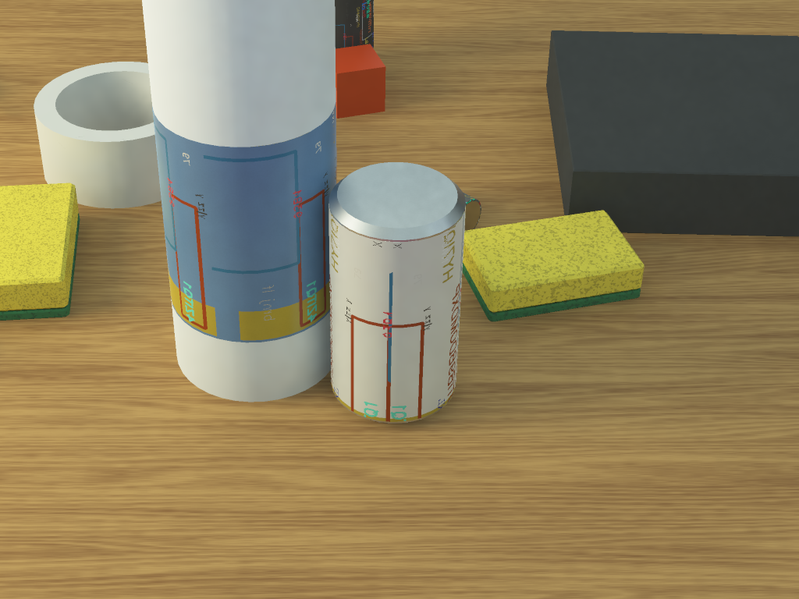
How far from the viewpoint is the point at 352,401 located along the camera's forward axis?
2.408 ft

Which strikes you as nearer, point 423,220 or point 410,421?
point 423,220

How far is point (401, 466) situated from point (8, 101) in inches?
17.68

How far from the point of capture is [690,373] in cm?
77.5

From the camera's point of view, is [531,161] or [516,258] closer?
[516,258]

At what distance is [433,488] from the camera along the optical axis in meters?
0.702

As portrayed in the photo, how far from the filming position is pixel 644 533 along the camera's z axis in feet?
2.233

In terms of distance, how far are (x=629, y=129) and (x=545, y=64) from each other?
178 millimetres

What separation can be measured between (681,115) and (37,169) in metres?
0.414

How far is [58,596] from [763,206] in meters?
0.474

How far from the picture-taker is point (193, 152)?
664 mm

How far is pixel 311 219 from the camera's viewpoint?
698 millimetres

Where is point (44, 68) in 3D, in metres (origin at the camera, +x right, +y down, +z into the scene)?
(-0.256, -0.167, 1.035)

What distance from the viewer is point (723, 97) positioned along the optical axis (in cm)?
92.6

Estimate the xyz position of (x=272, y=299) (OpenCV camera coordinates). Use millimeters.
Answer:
(-63, 0, 712)

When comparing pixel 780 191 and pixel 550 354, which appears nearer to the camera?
pixel 550 354

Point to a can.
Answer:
[395, 290]

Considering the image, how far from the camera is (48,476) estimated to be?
70.3cm
